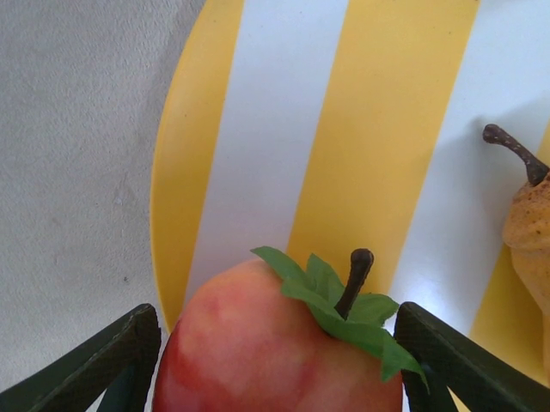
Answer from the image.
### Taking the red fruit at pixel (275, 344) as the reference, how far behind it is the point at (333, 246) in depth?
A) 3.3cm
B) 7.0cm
A

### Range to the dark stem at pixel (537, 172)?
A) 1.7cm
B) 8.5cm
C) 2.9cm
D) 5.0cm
B

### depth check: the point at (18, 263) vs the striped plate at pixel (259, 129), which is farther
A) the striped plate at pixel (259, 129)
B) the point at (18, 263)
B

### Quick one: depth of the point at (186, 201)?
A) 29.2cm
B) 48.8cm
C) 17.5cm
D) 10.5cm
D

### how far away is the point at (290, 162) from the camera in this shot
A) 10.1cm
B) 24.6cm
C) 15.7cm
A

